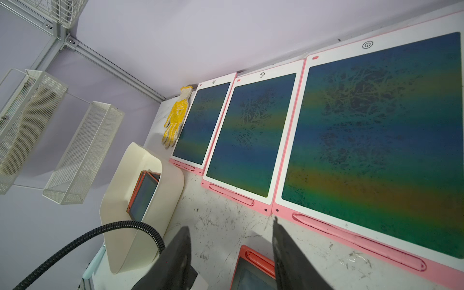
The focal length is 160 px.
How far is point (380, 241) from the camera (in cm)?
17.4
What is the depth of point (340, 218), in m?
0.20
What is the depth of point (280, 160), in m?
0.28
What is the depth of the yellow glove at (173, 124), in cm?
57.8
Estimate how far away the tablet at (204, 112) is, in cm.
47.7
